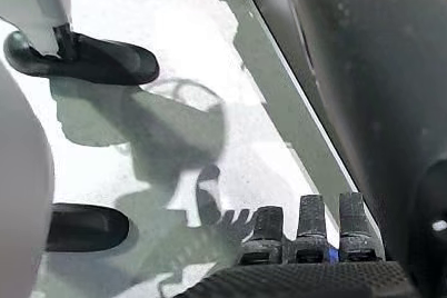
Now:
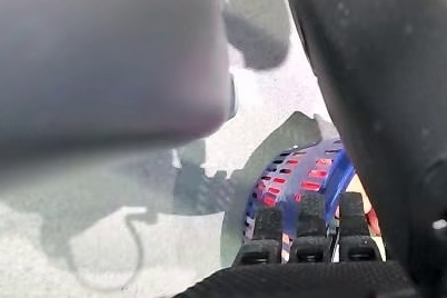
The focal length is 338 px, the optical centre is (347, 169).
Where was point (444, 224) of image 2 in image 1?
on the gripper
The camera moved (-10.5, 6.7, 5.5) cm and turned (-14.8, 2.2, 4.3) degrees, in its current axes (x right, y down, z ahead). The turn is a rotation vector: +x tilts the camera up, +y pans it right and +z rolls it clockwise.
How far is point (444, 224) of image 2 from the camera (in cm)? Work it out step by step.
Match in image 1: it moves with the camera, so can't triangulate
Estimated depth ≈ 5.6 cm
